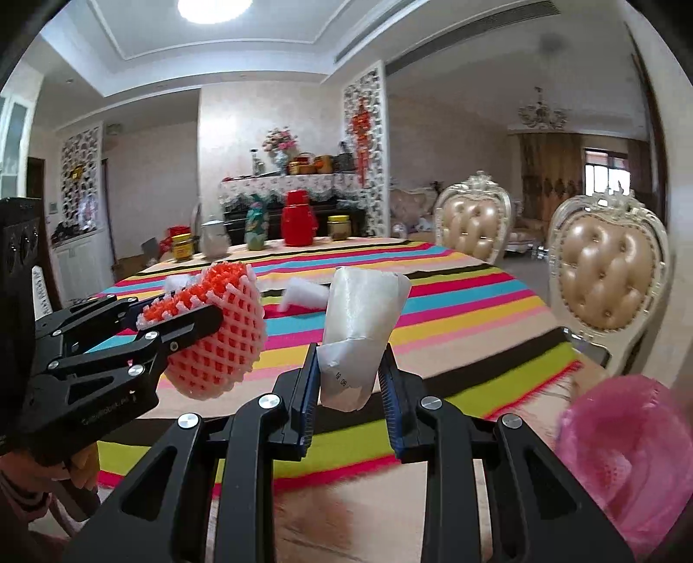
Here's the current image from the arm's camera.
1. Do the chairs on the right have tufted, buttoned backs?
Yes, they do.
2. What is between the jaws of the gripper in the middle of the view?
A white, plastic-wrapped object
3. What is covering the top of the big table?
A multicoloured striped cloth is on the table.
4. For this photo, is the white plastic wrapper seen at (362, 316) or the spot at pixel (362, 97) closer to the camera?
The white plastic wrapper seen at (362, 316).
